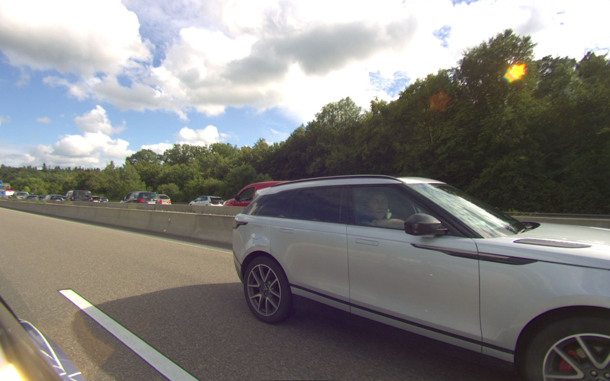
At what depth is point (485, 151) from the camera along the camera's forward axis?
3679 centimetres

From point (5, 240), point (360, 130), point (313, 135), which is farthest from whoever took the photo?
point (313, 135)

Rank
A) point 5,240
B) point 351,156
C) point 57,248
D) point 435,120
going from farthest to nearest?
point 351,156 → point 435,120 → point 5,240 → point 57,248

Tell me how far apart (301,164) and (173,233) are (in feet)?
160

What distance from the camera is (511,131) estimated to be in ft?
108

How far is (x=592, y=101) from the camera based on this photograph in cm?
3351

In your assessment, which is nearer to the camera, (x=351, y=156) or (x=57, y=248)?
(x=57, y=248)

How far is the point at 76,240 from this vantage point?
34.9 ft

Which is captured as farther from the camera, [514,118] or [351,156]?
[351,156]

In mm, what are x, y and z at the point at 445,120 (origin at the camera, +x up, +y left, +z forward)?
(8721, -18951, 41373)

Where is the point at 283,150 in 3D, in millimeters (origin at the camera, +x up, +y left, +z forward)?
(6878, 3090, 58492)

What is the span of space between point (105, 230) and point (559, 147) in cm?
4100

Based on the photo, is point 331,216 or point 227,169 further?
point 227,169

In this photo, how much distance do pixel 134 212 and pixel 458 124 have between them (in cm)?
3742

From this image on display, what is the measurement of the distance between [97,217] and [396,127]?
42.2 m

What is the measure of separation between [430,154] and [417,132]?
383 centimetres

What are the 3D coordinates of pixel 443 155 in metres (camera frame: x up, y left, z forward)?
(4.04, -17.33, 38.29)

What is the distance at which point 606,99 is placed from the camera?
35714mm

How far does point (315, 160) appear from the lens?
56.0 m

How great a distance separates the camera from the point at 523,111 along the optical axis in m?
33.0

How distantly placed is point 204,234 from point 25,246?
5.23m

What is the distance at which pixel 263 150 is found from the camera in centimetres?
7216

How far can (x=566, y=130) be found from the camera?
36.5 m
